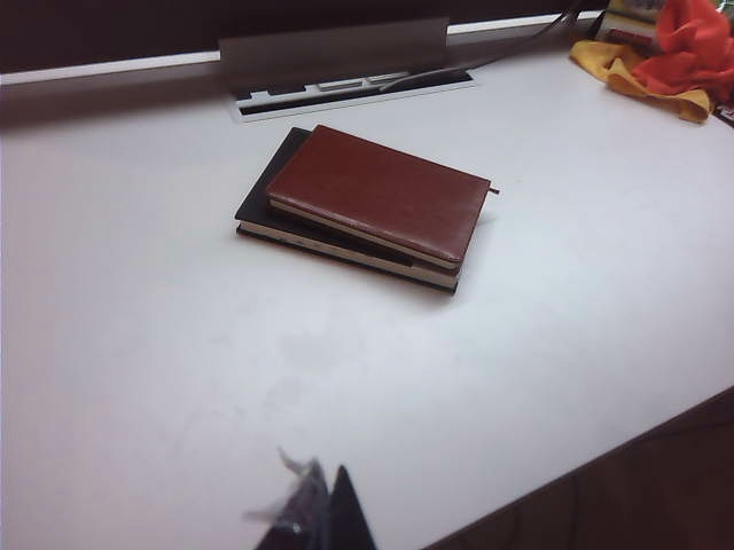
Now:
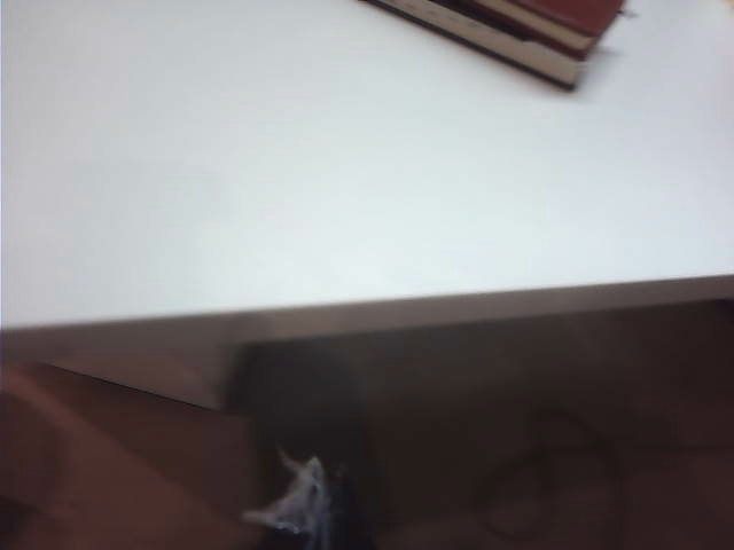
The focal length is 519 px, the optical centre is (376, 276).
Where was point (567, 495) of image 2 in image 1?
[544, 505]
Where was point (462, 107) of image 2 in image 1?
[366, 352]
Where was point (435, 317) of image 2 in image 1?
out of view
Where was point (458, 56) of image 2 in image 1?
[358, 286]
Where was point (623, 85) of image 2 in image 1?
[494, 263]
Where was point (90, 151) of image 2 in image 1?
[105, 527]
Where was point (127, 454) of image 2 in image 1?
out of view
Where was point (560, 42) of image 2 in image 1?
[434, 264]
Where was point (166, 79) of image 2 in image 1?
[140, 421]
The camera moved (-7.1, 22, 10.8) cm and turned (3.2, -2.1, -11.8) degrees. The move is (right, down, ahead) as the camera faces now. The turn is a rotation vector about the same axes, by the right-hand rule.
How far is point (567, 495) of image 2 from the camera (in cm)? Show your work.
Same point in image 1: (544, 505)
Lens distortion: small
With the camera's turn undone = (544, 505) rotated by (-3.2, 2.1, 11.8) degrees = (515, 576)
Disparity in y = 576 - 495 = 81 px
Pixels from centre = 576 - 276 = 300 px
Depth = (focal length * move down - pixels from centre * move ahead) / disparity = (519 * 22 - 300 * 10.8) / 81 = (11418 - 3240) / 81 = 8178 / 81 = 101.0 cm
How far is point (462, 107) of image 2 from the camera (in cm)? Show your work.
Same point in image 1: (366, 352)
Lens distortion: small
With the camera's turn undone = (366, 352) rotated by (-3.2, 2.1, 11.8) degrees = (366, 380)
Disparity in y = 380 - 107 = 273 px
Pixels from centre = 380 - 276 = 104 px
Depth = (focal length * move down - pixels from centre * move ahead) / disparity = (519 * 22 - 104 * 10.8) / 273 = (11418 - 1123.2) / 273 = 10294.8 / 273 = 37.7 cm
